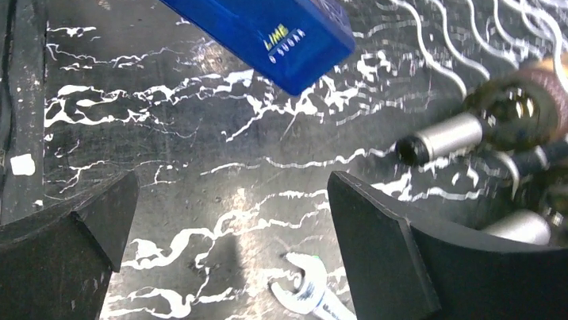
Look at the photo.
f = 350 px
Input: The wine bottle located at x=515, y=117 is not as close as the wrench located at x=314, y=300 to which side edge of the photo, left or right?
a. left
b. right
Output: a.
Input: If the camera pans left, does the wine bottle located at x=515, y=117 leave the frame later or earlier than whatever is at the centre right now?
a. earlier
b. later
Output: a.
